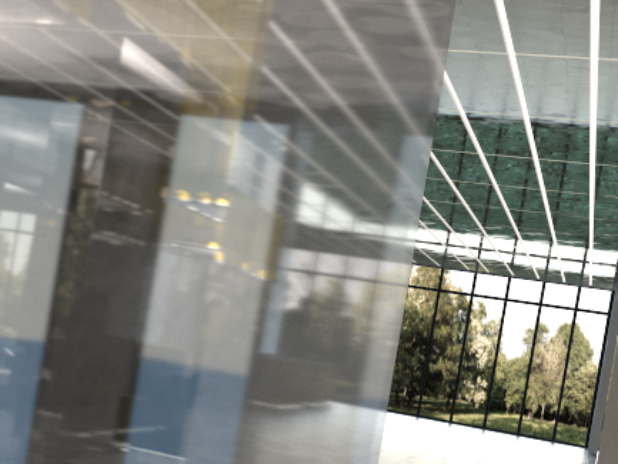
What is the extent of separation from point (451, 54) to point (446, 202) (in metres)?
14.3

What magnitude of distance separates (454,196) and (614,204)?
3378 mm

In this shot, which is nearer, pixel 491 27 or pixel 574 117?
pixel 491 27

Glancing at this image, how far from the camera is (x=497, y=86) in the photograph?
17.1 m

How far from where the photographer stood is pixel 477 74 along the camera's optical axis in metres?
16.6

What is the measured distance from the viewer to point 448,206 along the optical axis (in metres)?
30.6

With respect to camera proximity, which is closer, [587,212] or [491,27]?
[491,27]

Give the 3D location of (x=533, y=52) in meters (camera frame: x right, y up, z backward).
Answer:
(2.43, 2.00, -15.15)

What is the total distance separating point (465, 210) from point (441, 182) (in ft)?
14.6

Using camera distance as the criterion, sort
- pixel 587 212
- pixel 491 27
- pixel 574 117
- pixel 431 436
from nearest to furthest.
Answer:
pixel 491 27
pixel 574 117
pixel 587 212
pixel 431 436

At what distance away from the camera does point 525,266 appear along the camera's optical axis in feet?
145

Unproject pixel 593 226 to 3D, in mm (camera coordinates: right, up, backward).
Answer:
(6346, 50, -31109)

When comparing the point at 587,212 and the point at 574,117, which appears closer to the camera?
the point at 574,117

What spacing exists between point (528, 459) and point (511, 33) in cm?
2382

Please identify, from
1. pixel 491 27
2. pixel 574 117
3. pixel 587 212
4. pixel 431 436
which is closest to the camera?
pixel 491 27

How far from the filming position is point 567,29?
1404 cm

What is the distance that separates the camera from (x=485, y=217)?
3183 centimetres

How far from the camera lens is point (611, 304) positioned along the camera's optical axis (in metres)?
49.0

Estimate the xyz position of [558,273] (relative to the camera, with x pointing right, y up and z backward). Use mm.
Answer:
(8178, -1515, -45146)

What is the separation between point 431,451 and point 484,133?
44.5 ft

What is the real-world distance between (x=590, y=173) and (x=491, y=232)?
11.4 m

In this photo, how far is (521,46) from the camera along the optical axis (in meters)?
14.9

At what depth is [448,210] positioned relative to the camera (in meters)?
31.4
